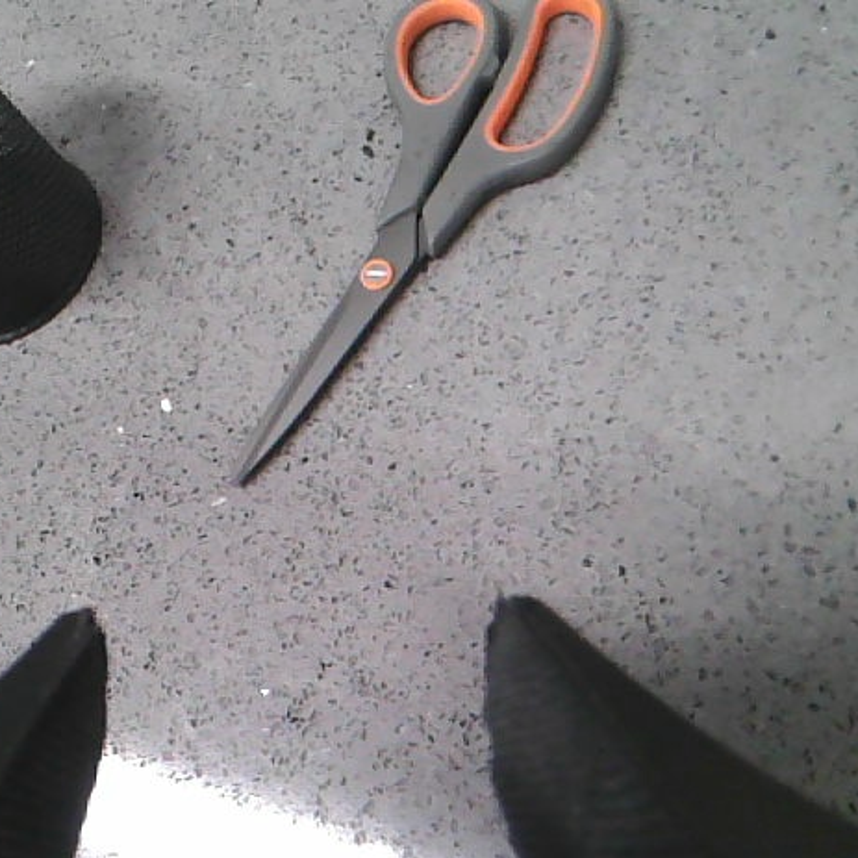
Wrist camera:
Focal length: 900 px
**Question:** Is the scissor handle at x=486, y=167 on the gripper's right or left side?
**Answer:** Right for the scissor handle at x=486, y=167.

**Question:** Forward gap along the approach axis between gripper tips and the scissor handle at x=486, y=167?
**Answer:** The scissor handle at x=486, y=167: 7.7 in.

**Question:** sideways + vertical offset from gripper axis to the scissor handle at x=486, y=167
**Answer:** Shift 2.3 in to the right and 1.8 in up.

